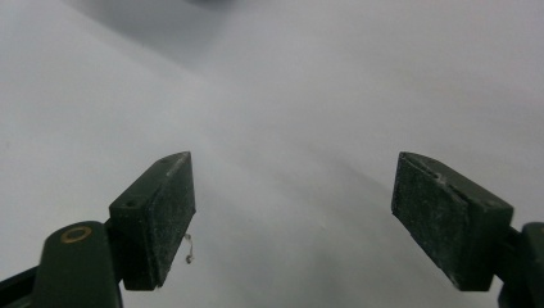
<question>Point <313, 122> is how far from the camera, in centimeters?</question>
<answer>Maybe 13.5 centimeters.</answer>
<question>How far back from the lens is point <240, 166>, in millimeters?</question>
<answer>Approximately 138 millimeters.</answer>
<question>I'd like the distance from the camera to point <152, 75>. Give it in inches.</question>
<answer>Somewhere near 6.2 inches.</answer>
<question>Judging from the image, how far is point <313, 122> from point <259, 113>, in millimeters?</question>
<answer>approx 27 millimeters</answer>
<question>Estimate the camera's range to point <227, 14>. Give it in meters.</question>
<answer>Its depth is about 0.155 meters.</answer>
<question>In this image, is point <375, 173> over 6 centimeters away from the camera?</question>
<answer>Yes</answer>
